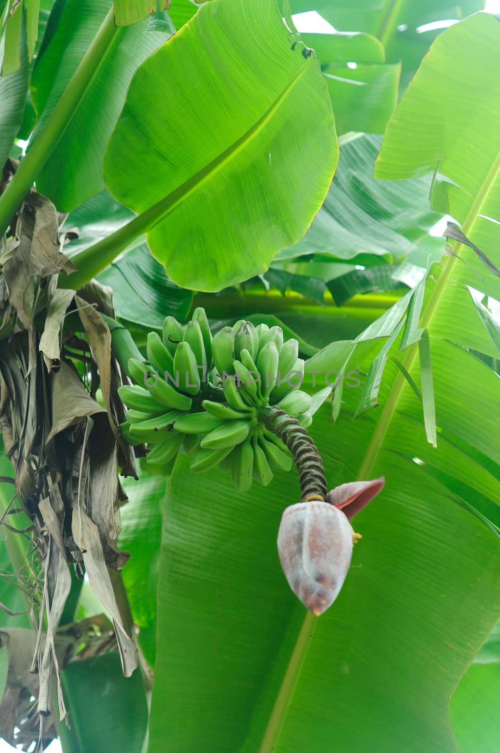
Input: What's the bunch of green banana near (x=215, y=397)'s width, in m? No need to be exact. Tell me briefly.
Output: About 0.4 m across.
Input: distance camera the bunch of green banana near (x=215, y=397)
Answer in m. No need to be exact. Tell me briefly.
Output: Roughly 1.7 m.
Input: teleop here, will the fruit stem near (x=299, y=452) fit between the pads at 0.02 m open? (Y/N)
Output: N.
